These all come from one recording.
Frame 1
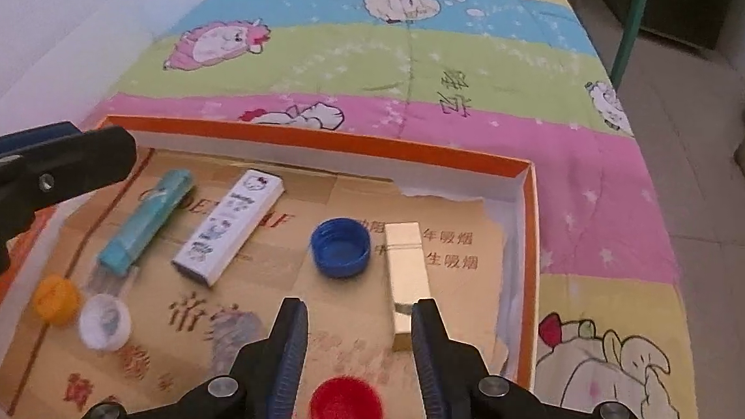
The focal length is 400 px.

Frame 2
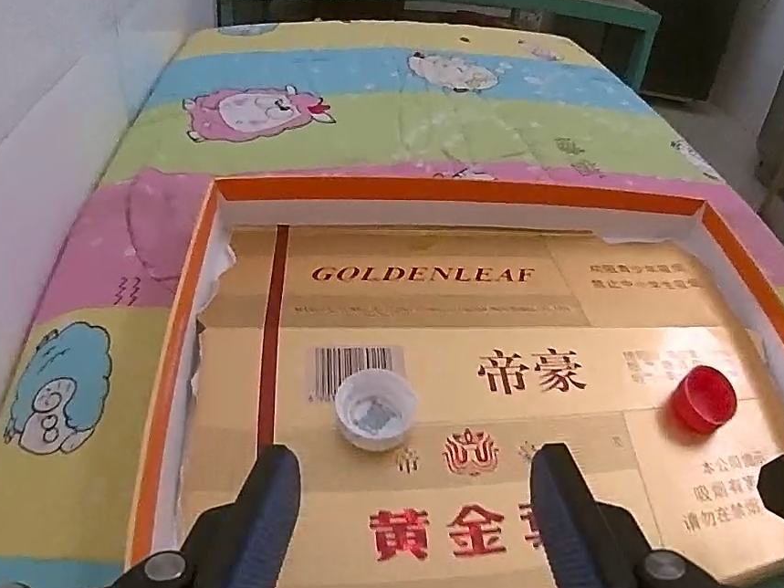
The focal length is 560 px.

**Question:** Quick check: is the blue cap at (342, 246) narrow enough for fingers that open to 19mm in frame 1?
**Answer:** No

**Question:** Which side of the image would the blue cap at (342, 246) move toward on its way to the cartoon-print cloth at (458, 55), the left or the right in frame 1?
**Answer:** right

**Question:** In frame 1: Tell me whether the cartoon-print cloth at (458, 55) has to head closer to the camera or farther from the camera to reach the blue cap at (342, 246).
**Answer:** closer

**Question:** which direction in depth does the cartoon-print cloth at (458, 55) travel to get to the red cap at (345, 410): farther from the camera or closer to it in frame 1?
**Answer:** closer

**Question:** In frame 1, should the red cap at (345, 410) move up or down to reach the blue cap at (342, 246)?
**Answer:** up

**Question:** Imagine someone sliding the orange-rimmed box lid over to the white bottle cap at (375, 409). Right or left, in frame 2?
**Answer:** left

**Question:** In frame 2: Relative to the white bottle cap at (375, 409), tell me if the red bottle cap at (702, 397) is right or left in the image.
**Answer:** right

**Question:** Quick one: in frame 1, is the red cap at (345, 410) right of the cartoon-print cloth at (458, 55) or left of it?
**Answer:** left

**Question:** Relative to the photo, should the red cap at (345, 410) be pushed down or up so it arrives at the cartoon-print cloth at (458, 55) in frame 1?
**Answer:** up

